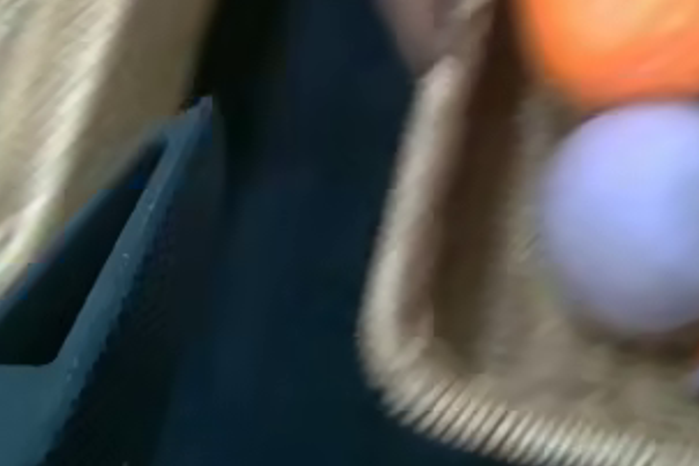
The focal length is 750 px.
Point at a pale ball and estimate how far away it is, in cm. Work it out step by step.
Location: (654, 218)
Edge pixels: (631, 108), (666, 335)
Span in pixels = sqrt((666 - 631)^2 + (335 - 108)^2) = 230 px
Physical span: about 6.4 cm
Distance from the camera = focal length * physical span / span in pixels = 750 * 6.4 / 230 = 20.9 cm
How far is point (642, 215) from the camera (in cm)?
19.9
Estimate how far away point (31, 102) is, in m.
0.250
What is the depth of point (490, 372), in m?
0.237
